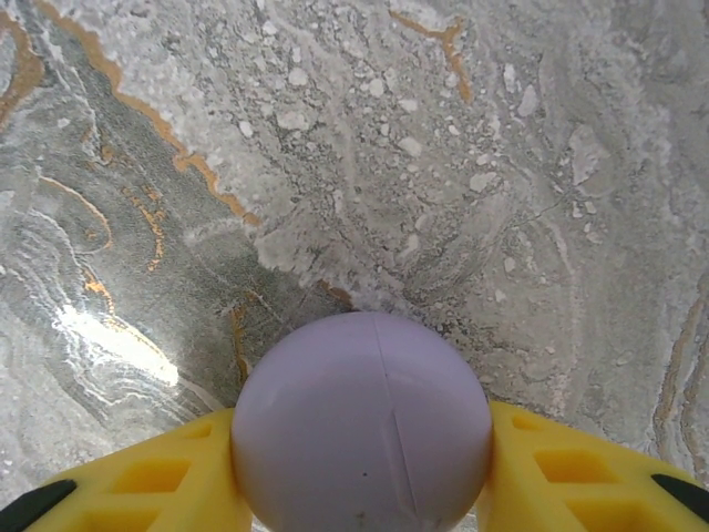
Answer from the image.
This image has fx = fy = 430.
Looking at this photo, is the spot at x=402, y=17 farther from the camera than the spot at x=635, y=439?
(A) No (B) Yes

A

How far away from the viewer does the round lilac charging case at x=362, y=427 sit?
(A) 0.070 m (B) 0.036 m

A

Distance between the spot at x=635, y=439 and the round lilac charging case at x=362, y=427 please
(A) 0.034 m (B) 0.073 m

B

what depth is the spot at x=242, y=298 at
(A) 0.145 m (B) 0.088 m

B

depth of the spot at x=355, y=87
(A) 0.080 m (B) 0.038 m

A

Distance of the spot at x=8, y=294 from the lens?
(A) 0.085 m (B) 0.172 m

A

